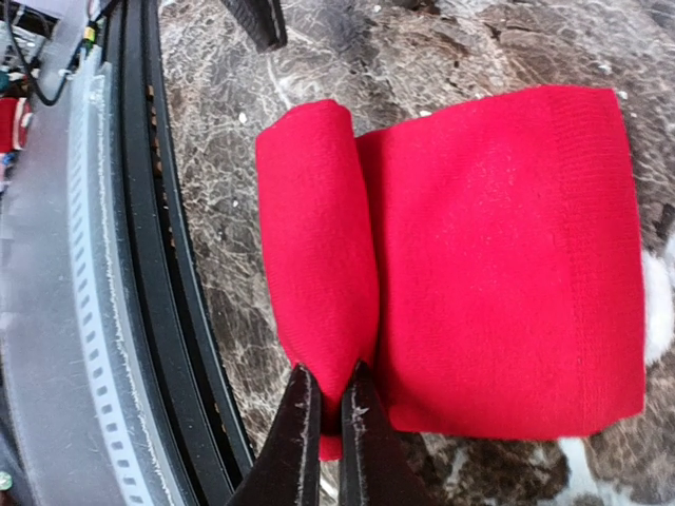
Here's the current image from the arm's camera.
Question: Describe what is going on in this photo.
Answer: Two dark gripper fingers are pinching part of a folded piece of bright red knitted fabric. It is on a brown, marble-patterned surface with pale veins. On the left there is a greyish translucent panel next to long black strips.

Question: Tell which is farther away: the point at (359, 74) or the point at (487, 302).
Answer: point at (359, 74)

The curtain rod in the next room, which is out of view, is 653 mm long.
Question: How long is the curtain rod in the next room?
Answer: The curtain rod is 653 mm long.

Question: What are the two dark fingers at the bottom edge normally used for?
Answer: Gripping and holding objects

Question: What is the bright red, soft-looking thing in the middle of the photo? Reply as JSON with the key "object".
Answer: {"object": "folded knitted fabric"}

